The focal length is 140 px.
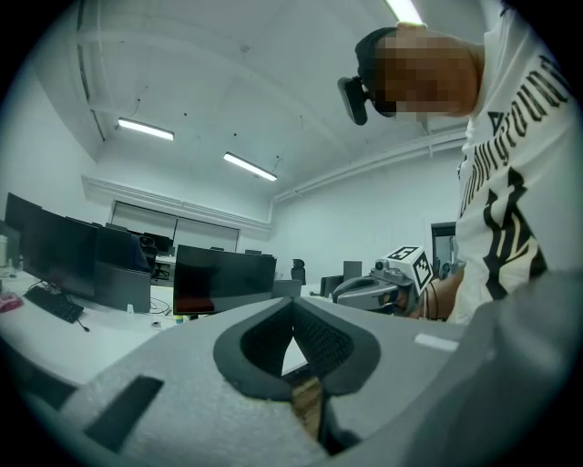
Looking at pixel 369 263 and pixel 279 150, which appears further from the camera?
pixel 279 150

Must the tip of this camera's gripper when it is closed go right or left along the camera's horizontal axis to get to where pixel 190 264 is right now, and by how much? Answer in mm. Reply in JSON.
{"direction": "left", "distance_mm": 522}

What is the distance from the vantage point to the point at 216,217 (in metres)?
3.489

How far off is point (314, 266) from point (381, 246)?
1484 mm

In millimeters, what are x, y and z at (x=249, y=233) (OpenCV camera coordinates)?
(-1376, 62, 4328)

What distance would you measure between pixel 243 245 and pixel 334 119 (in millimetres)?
3980

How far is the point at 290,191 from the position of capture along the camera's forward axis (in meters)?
3.656

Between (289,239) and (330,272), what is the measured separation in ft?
5.097

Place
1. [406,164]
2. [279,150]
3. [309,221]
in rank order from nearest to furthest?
[406,164]
[279,150]
[309,221]

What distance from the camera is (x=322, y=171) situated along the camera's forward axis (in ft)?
11.135

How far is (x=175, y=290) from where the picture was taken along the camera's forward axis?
537 mm

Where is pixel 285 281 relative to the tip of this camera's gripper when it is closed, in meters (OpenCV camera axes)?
(-0.065, 0.403, 1.098)

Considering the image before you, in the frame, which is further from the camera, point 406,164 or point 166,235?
point 166,235

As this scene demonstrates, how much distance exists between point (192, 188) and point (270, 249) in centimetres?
291.1

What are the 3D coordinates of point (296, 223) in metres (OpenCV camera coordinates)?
(0.128, -0.224, 3.784)

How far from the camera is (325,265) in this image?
284.6cm

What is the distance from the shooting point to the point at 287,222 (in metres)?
4.073

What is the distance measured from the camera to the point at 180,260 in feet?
1.862

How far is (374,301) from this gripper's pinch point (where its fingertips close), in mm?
148

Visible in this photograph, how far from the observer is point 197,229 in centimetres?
342.7

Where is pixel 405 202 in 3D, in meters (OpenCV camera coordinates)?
(1.897, -0.470, 1.893)

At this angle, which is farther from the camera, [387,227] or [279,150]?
[279,150]

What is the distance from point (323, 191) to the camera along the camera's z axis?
3.283 metres

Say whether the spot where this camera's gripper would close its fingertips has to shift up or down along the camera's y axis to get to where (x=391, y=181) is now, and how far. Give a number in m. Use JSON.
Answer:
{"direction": "up", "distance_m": 0.952}

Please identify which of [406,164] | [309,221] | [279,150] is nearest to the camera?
[406,164]

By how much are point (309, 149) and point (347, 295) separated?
3.162 meters

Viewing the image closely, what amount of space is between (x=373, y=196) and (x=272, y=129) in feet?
7.576
